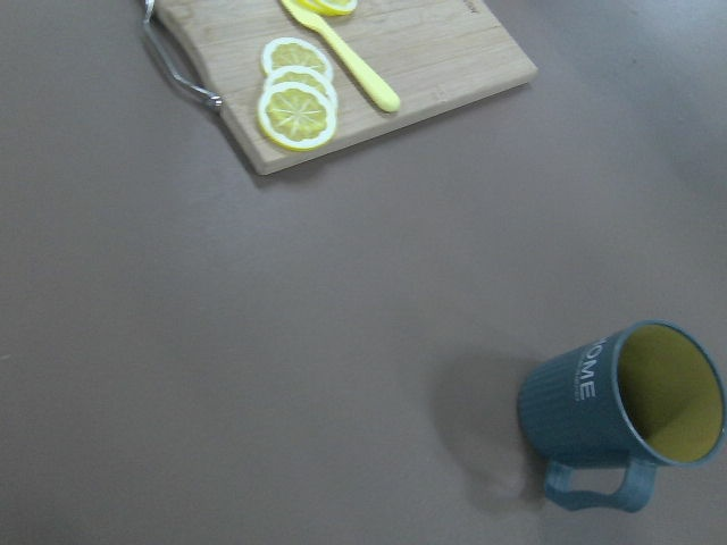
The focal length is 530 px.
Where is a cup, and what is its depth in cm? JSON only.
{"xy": [632, 400], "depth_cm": 35.7}
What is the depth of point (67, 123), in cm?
35.0
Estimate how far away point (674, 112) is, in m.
0.63
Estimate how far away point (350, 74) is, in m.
0.44
